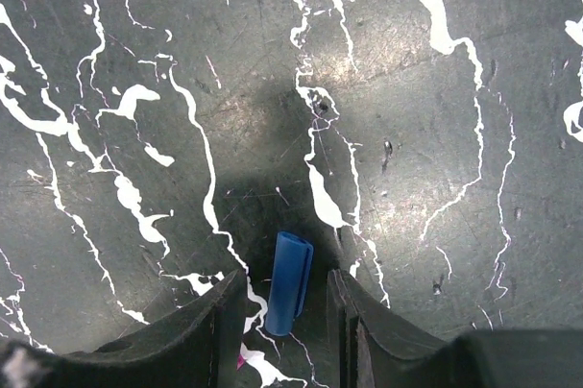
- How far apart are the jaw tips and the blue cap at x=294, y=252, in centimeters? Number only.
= 1.3
